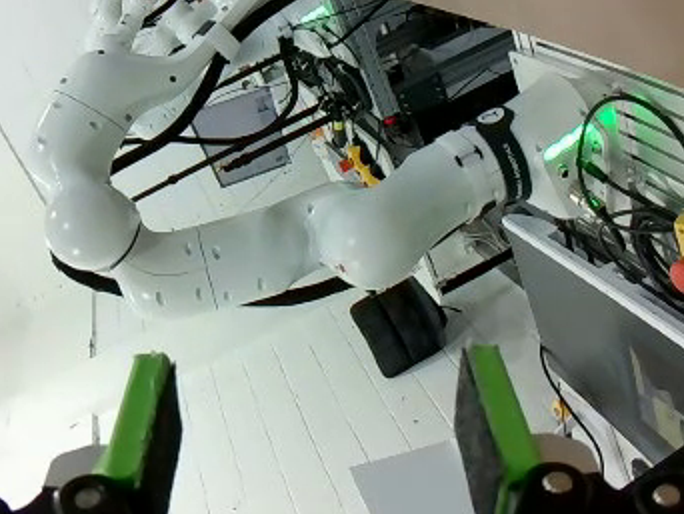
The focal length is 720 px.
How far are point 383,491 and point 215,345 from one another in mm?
2488

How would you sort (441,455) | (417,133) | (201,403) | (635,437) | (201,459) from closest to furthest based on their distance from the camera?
(635,437), (441,455), (417,133), (201,459), (201,403)

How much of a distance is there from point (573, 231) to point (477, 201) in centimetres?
25.7

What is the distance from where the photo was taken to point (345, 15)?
5.958 feet

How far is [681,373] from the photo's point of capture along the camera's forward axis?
0.860 metres

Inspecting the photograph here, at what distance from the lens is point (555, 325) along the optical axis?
1228 millimetres

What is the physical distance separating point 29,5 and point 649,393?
393.2 cm

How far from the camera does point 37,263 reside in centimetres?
447.3

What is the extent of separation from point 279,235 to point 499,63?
1661 millimetres

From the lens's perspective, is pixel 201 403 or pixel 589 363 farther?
pixel 201 403

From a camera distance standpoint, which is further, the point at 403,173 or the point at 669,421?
the point at 669,421

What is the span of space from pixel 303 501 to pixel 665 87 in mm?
2500

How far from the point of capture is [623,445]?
117.6 cm

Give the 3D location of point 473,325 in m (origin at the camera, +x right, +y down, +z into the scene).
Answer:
(0.597, 0.314, 3.266)

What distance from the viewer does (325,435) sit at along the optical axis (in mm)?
3108

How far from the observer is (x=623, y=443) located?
3.841 ft

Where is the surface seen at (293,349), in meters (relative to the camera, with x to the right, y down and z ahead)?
(-0.240, 0.460, 3.595)

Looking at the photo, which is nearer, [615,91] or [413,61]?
[615,91]

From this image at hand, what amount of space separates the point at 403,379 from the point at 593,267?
2.239 meters

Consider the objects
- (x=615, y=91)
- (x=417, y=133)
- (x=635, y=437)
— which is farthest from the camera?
(x=417, y=133)

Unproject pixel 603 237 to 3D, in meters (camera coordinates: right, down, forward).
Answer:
(0.367, -0.023, 0.975)

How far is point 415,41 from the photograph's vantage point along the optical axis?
2.324 metres

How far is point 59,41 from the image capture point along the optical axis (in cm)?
391.9
